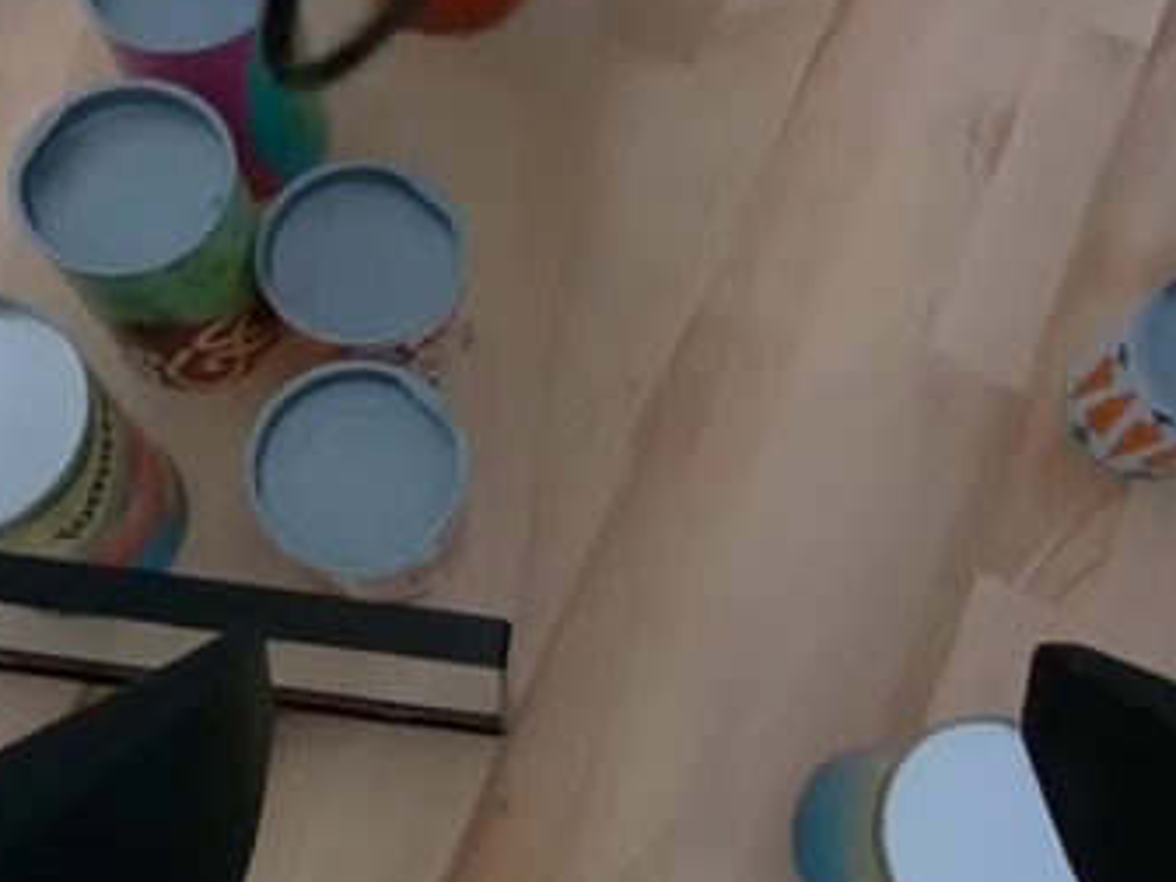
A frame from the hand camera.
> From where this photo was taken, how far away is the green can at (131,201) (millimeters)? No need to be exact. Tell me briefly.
Seen from the camera, the green can at (131,201) lies at a depth of 323 mm.
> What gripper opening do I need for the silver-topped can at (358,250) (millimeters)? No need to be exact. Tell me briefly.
The width across the silver-topped can at (358,250) works out to 66 mm.
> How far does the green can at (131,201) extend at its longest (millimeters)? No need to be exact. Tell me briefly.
End to end, the green can at (131,201) spans about 96 mm.
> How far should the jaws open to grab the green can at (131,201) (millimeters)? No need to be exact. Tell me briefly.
To fit around the green can at (131,201), the fingers should spread 55 mm.
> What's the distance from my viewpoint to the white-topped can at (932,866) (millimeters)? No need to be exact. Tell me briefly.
The distance between the lens and the white-topped can at (932,866) is 311 mm.
